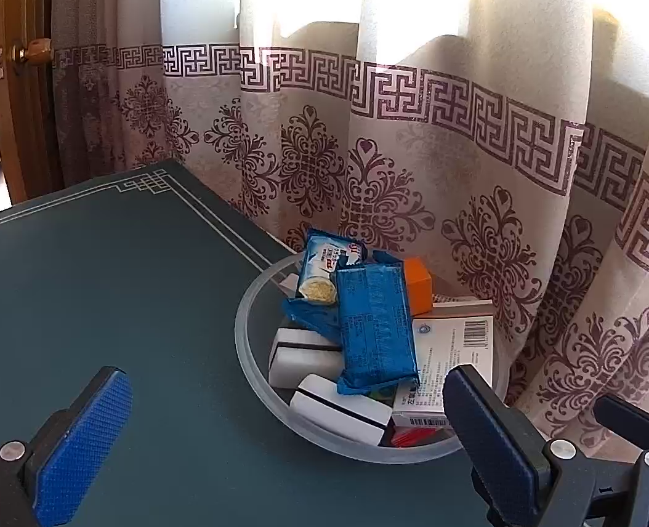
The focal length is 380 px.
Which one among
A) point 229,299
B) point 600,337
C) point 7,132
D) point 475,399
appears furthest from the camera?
point 7,132

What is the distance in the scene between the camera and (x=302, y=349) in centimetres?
25.0

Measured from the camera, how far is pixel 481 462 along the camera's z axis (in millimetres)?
83

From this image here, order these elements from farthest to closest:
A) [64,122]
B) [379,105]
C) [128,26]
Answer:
[64,122] → [128,26] → [379,105]

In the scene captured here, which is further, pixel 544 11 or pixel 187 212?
pixel 187 212

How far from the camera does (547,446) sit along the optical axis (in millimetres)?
69

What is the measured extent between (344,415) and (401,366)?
0.046 meters

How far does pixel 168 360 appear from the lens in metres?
0.279

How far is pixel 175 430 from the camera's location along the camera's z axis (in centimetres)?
23.1

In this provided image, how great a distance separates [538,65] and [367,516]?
0.305 metres

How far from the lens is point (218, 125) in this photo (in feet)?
1.748

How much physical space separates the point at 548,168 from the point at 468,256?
0.464 feet

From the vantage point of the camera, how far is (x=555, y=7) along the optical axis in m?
0.160

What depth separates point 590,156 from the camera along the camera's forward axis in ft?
0.733

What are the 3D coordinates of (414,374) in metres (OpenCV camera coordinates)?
(0.057, 0.068, 0.225)

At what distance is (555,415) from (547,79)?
0.256 metres

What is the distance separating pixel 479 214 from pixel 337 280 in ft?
0.472

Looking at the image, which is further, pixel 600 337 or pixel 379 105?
pixel 379 105

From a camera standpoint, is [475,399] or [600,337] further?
[600,337]

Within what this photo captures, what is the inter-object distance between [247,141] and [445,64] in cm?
22.4

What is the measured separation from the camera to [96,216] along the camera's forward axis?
1.389 ft

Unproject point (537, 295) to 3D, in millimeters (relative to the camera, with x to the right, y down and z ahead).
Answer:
(165, 25, 259)

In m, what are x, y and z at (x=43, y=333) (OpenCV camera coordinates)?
(-0.249, 0.065, 0.267)
